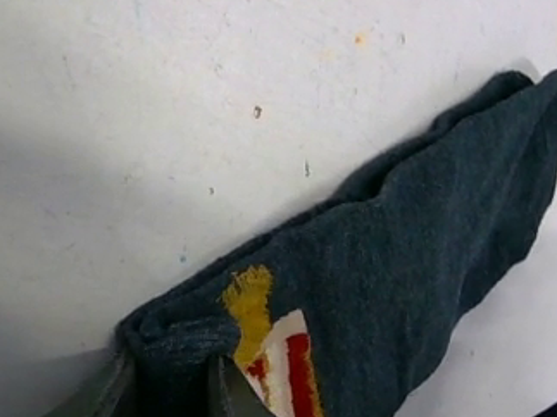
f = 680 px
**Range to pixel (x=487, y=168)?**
I'd say 0.244 meters.

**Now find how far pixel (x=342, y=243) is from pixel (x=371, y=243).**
About 0.013 meters, straight-line.

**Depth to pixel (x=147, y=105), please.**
About 0.140 meters.

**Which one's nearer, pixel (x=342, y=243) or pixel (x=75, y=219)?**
Pixel (x=75, y=219), I think.

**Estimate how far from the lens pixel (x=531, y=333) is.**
I'd estimate 0.347 meters.

